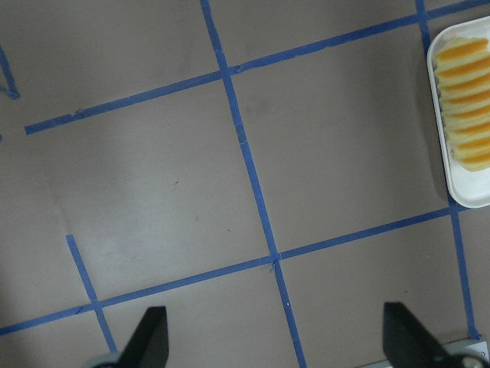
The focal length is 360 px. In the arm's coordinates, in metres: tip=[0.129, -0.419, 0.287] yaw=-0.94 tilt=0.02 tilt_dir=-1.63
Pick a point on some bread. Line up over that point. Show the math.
Bread: pixel (463, 59)
Spot straight below the gripper: (254, 202)
Offset right in the image ~ 0.229 m
Offset up in the image ~ 0.160 m
Image right, in the arm's axes = (cos(yaw), sin(yaw)) = (cos(-0.94), sin(-0.94)) = (0.590, -0.808)
Image up, in the arm's axes = (-sin(yaw), cos(yaw)) = (0.808, 0.590)
Move = offset right * image right + offset up * image up = 0.229 * (0.590, -0.808) + 0.160 * (0.808, 0.590) = (0.264, -0.091) m
New position = tip + move = (0.129, -0.419) + (0.264, -0.091) = (0.393, -0.510) m
Distance to move = sqrt(0.264**2 + (-0.091)**2) = 0.279 m
Lined up already (within 0.02 m)? 0.279 >= 0.02, so no
